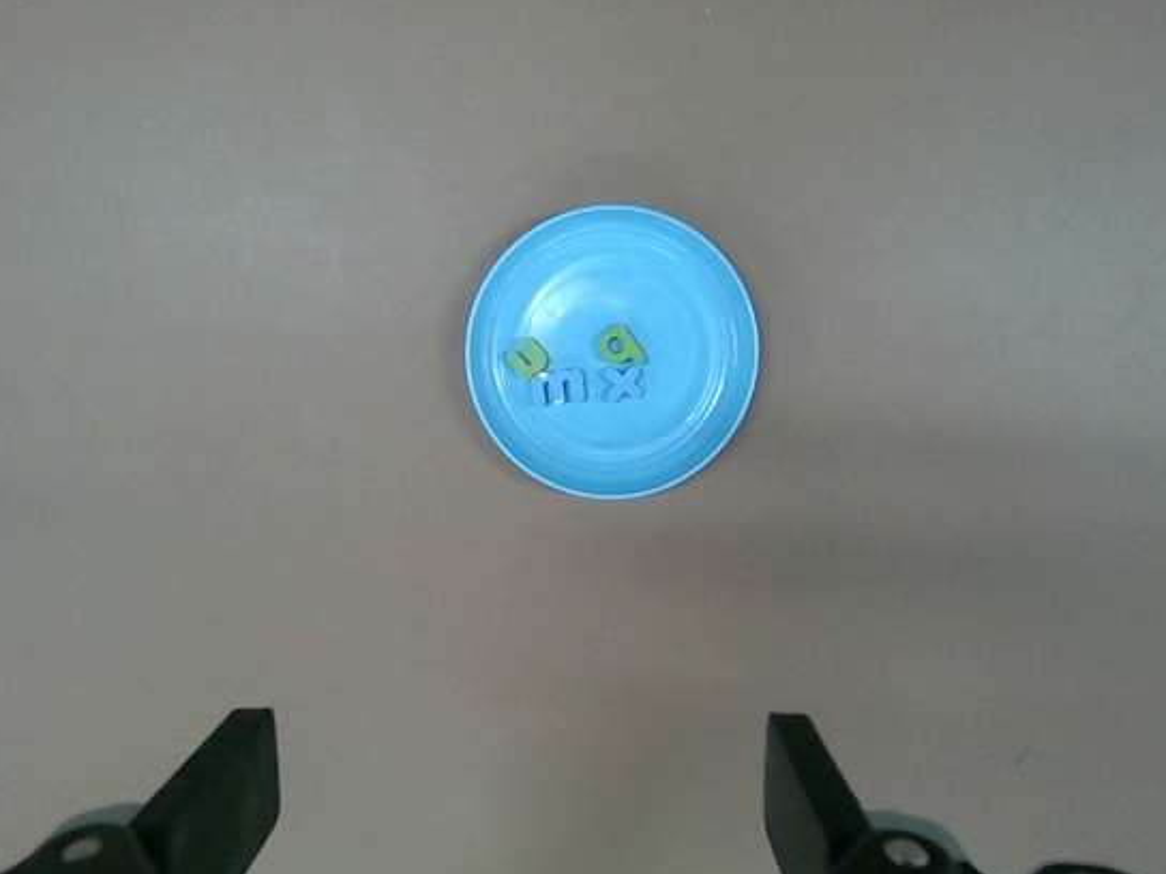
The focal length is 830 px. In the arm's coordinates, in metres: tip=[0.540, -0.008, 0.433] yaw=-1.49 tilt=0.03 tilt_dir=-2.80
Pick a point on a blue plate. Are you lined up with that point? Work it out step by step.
Blue plate: at (706, 382)
Going straight down, the gripper lands at: (553, 462)
Error right in the image ≈ 0.108 m
Error up in the image ≈ 0.054 m
Image right, in the arm's axes = (cos(yaw), sin(yaw)) = (cos(-1.49), sin(-1.49)) = (0.081, -0.997)
Image up, in the arm's axes = (-sin(yaw), cos(yaw)) = (0.997, 0.081)
Move = error right × image right + error up × image up = 0.108 × (0.081, -0.997) + 0.054 × (0.997, 0.081) = (0.063, -0.103) m
Goal = tip + move = (0.540, -0.008) + (0.063, -0.103) = (0.603, -0.111) m
Length of the move = √(0.063² + (-0.103)²) = 0.121 m
Lined up (within 0.02 m)? 0.121 ≥ 0.02, so no
